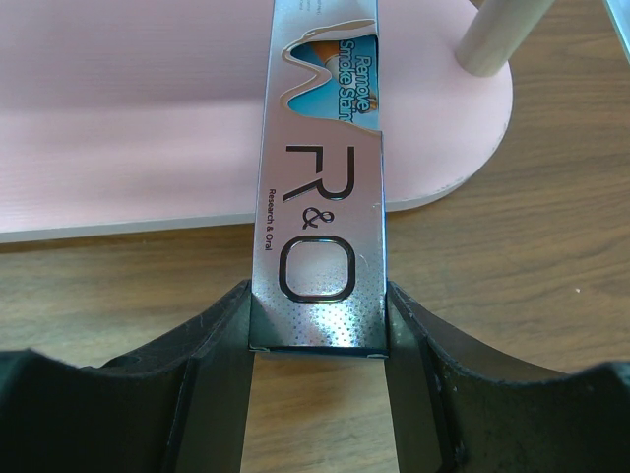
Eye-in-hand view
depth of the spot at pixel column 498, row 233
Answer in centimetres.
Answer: 23.8 cm
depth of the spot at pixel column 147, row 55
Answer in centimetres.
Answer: 21.2 cm
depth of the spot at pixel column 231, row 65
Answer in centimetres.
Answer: 21.6 cm
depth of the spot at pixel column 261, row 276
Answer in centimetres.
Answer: 13.3 cm
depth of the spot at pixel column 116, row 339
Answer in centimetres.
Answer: 19.6 cm
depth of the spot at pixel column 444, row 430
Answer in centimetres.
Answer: 6.7 cm
